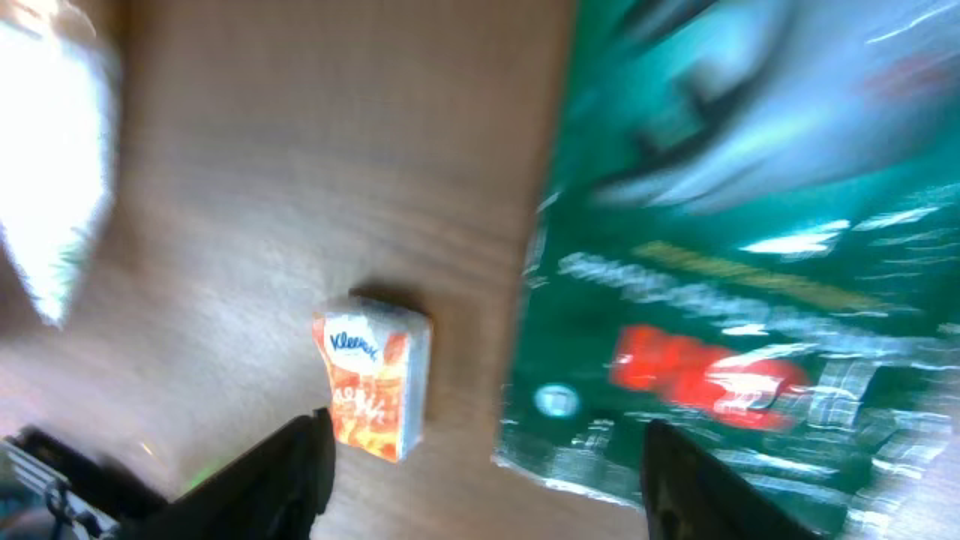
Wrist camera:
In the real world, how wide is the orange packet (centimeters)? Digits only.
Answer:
4.9
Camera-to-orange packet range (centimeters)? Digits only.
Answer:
23.1
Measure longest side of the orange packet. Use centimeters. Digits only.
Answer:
7.7
